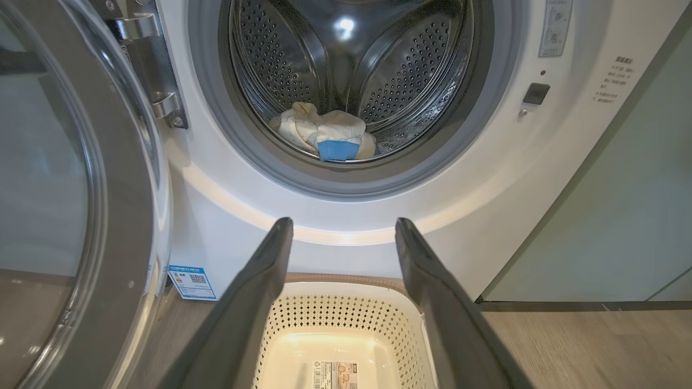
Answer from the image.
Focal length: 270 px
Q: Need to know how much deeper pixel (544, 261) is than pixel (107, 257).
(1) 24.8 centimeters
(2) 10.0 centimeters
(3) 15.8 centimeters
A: (1)
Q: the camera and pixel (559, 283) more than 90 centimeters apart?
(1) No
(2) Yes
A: (1)
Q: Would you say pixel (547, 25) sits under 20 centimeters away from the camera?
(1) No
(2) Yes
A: (1)
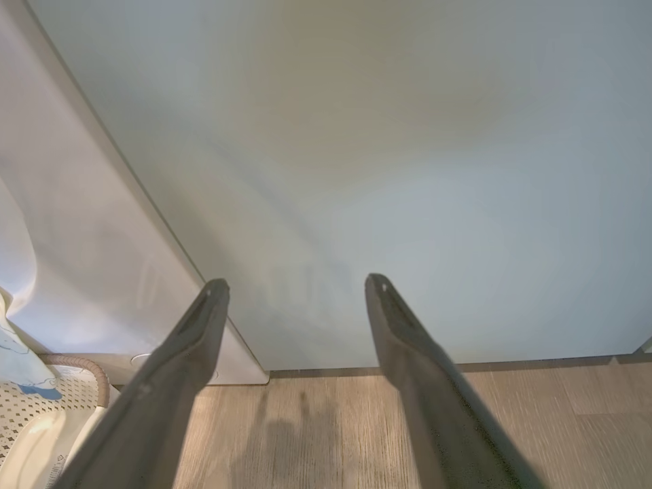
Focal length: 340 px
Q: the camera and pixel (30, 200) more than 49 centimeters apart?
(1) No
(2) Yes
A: (1)
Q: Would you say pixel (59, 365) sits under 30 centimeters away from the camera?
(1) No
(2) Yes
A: (1)
